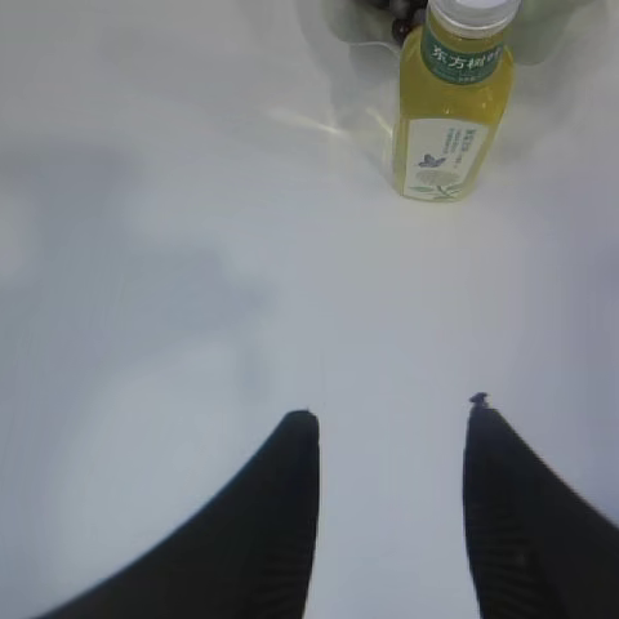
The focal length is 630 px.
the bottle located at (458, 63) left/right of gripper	right
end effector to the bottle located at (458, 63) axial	9 inches
